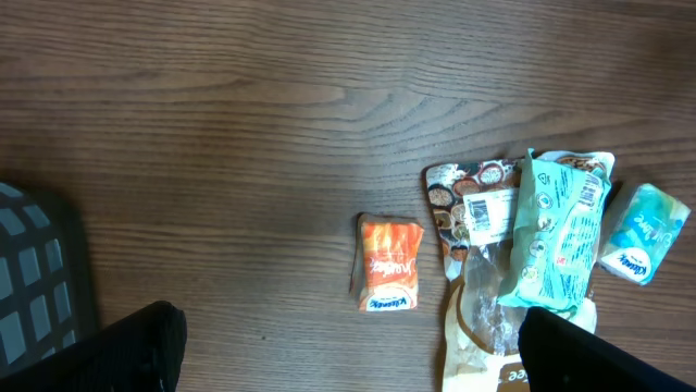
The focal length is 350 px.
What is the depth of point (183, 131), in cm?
28.1
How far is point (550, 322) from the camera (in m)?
0.08
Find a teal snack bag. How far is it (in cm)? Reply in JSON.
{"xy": [567, 185], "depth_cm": 26.3}
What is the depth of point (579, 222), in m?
0.27
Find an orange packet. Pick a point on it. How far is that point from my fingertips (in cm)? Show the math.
Where the fingertips would meet: pixel (345, 322), depth ~ 9.5 cm
Orange packet: pixel (389, 234), depth ~ 27.4 cm
Ahead = object depth - fingertip depth = 27.4 - 9.5 = 17.9 cm
Right of the fingertips ~ 3.2 cm
Down from the fingertips ~ -0.5 cm
Distance = sqrt(ahead**2 + right**2 + down**2) = sqrt(17.9**2 + 3.2**2 + (-0.5)**2) = 18.2 cm
